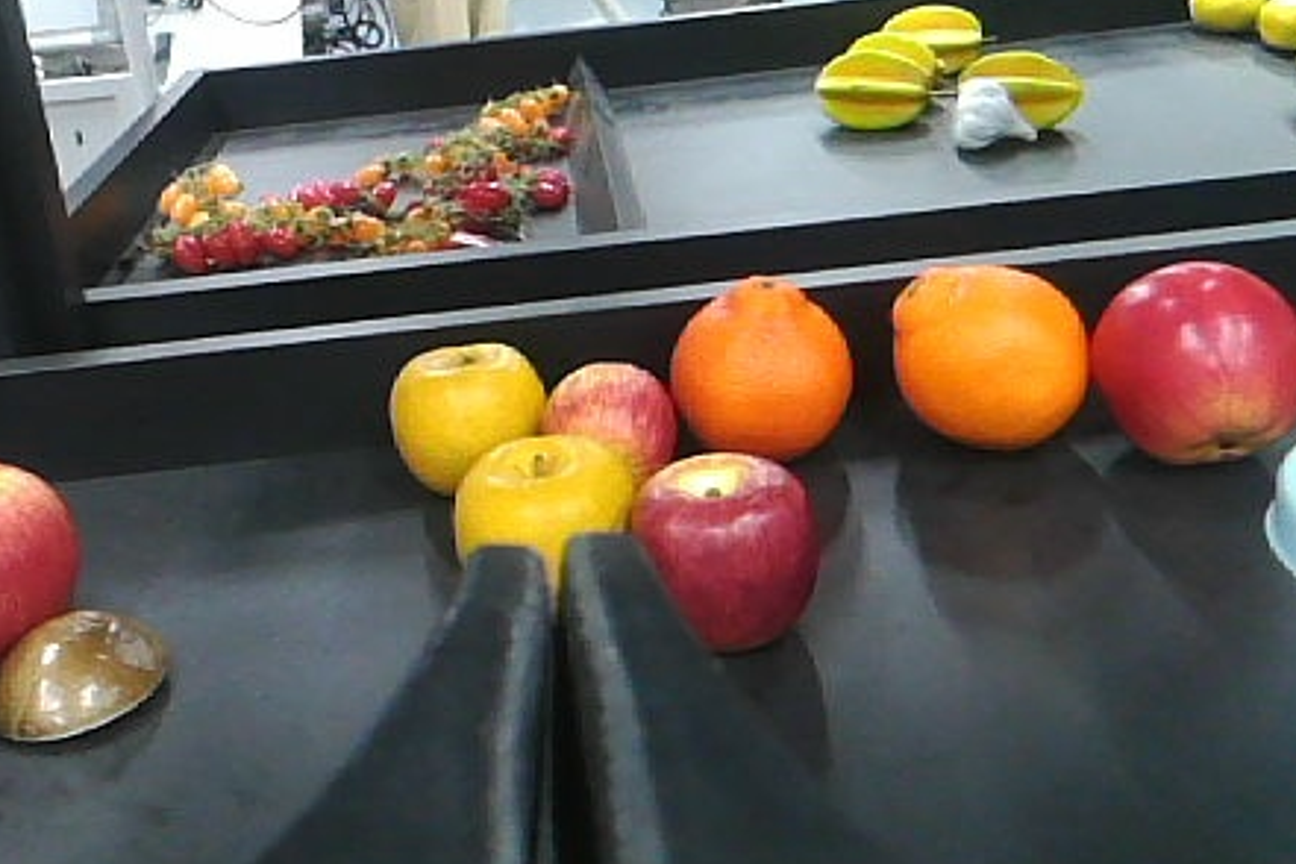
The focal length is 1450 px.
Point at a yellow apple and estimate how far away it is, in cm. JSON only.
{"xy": [542, 489], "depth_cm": 62.9}
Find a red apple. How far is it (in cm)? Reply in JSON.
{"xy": [730, 545], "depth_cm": 58.6}
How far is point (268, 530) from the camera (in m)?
0.758
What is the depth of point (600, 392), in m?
0.727
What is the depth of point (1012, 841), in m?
0.495
